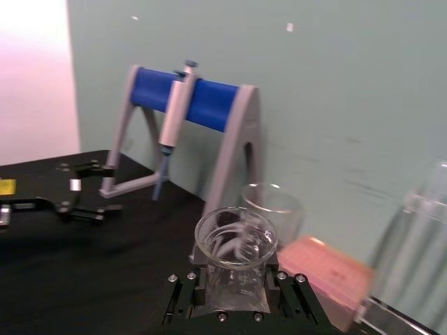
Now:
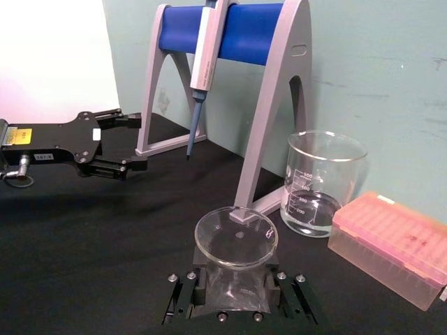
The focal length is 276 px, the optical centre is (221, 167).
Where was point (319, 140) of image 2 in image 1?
[266, 191]
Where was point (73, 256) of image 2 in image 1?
[44, 299]
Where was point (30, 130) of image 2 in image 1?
[13, 180]
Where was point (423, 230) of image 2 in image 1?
[343, 267]
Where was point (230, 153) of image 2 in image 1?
[190, 194]
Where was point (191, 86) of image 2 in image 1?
[161, 142]
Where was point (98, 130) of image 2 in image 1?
[77, 180]
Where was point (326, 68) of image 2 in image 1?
[272, 133]
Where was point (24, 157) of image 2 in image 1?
[6, 206]
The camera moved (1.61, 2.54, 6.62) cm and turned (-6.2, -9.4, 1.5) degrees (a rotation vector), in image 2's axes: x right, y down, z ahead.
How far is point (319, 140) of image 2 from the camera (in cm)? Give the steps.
In image 1: (266, 191)
Lens distortion: small
Without the rotation = (266, 191) rotated by (6.2, 9.4, -1.5) degrees = (314, 160)
Disparity in y = 160 - 140 = 20 px
Pixels from centre = 160 - 167 = -7 px
Depth = (focal length · move down - pixels from centre · move ahead) / disparity = (276 · 2.54 - (-7) · 6.62) / 20 = (701.04 - (-46.34)) / 20 = 747.38 / 20 = 37.4 cm
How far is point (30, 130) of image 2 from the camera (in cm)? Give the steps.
In image 1: (13, 180)
Lens distortion: small
Without the rotation = (13, 180) rotated by (6.2, 9.4, -1.5) degrees = (77, 155)
Disparity in x = 77 - 30 = 47 px
Pixels from centre = 77 - 221 = -144 px
Depth = (focal length · move right - pixels from centre · move ahead) / disparity = (276 · 1.61 - (-144) · 6.62) / 47 = (444.36 - (-953.28)) / 47 = 1397.64 / 47 = 29.7 cm
